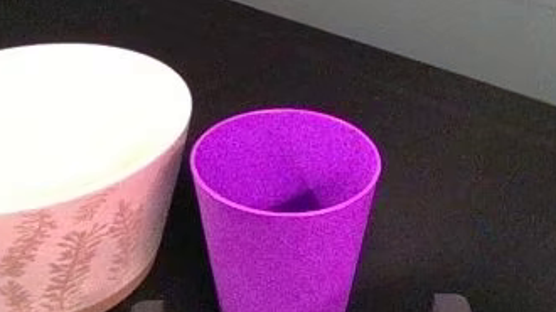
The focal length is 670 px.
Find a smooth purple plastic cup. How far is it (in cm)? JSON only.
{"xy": [285, 233], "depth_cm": 20.5}
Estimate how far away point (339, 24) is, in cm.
89.9
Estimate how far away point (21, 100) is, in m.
0.32
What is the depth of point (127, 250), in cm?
25.1
